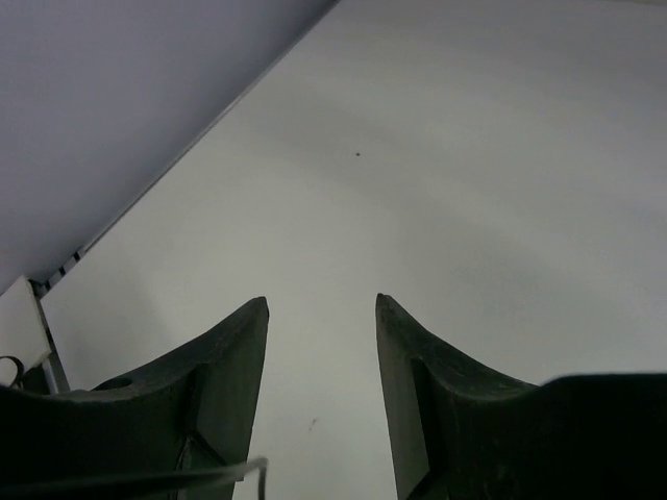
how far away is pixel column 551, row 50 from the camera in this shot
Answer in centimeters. ~41.5 cm
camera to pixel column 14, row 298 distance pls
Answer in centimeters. ~58.6 cm
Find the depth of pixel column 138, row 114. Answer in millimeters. ~595 mm
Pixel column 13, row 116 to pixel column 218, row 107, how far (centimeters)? ~27.0 cm
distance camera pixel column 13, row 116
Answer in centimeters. ~51.0 cm
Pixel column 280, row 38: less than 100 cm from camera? Yep
